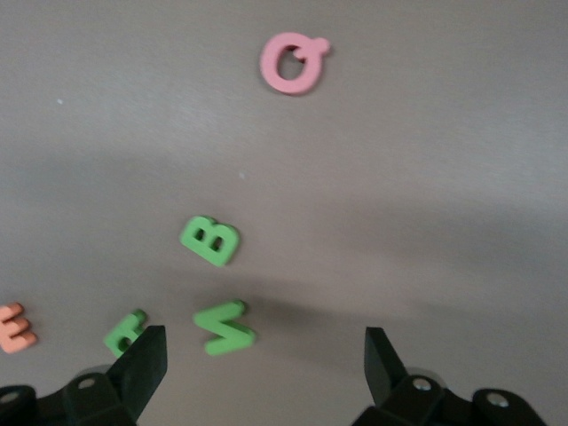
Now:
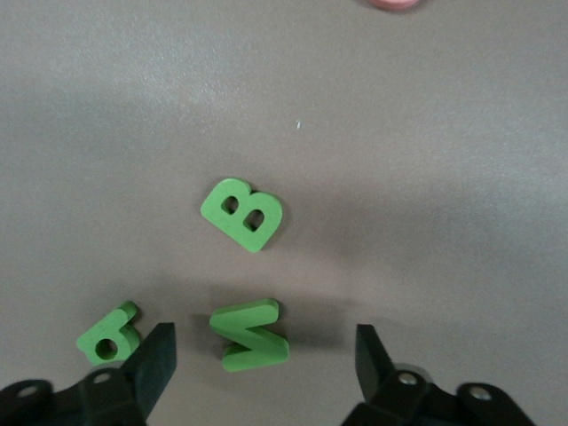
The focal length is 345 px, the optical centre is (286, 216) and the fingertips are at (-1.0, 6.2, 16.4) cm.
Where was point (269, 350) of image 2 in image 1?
[239, 338]
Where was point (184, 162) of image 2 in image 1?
[163, 206]
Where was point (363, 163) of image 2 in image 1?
[291, 199]
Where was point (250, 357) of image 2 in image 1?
[225, 343]
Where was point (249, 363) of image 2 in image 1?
[225, 348]
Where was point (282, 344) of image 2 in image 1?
[249, 333]
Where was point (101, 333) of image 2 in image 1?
[121, 333]
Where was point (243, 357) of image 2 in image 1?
[220, 343]
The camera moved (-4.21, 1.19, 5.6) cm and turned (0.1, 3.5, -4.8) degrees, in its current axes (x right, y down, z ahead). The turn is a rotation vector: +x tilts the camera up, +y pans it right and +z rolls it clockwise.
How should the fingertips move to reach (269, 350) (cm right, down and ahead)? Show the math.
Match in image 1: (239, 338)
Lens distortion: small
Without the rotation = (239, 338) rotated by (-0.1, -3.5, 4.8) degrees = (207, 335)
Disparity in x = 207 − 269 = -62 px
Pixels from centre = 207 − 286 = -79 px
Depth = (focal length × move right − pixels from centre × move ahead) / disparity = (345 × (-4.21) − (-79) × 5.6) / (-62) = (-1452.45 − (-442.4)) / (-62) = -1010.05 / (-62) = 16.3 cm
Right of the camera = (x − centre x) × depth / focal length = (269 − 286) × 16.3 / 345 = -0.8 cm
Down from the camera = (y − centre y) × depth / focal length = (350 − 216) × 16.3 / 345 = 6.3 cm
Offset = (right, down, depth) − fingertips = (-0.8, 6.3, 16.3) − (-1.0, 6.2, 16.4) = (0.2, 0.1, -0.1) cm
Would closing now pinch that exact spot? yes
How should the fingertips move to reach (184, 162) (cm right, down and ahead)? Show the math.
Match in image 1: (163, 206)
Lens distortion: small
Without the rotation = (163, 206) rotated by (-0.1, -3.5, 4.8) degrees = (140, 195)
Disparity in x = 140 − 184 = -44 px
Pixels from centre = 140 − 286 = -146 px
Depth = (focal length × move right − pixels from centre × move ahead) / disparity = (345 × (-4.21) − (-146) × 5.6) / (-44) = (-1452.45 − (-817.6)) / (-44) = -634.85 / (-44) = 14.4 cm
Right of the camera = (x − centre x) × depth / focal length = (184 − 286) × 14.4 / 345 = -4.3 cm
Down from the camera = (y − centre y) × depth / focal length = (162 − 216) × 14.4 / 345 = -2.3 cm
Offset = (right, down, depth) − fingertips = (-4.3, -2.3, 14.4) − (-1.0, 6.2, 16.4) = (-3.3, -8.5, -2.0) cm
Would closing now pinch that exact spot? no
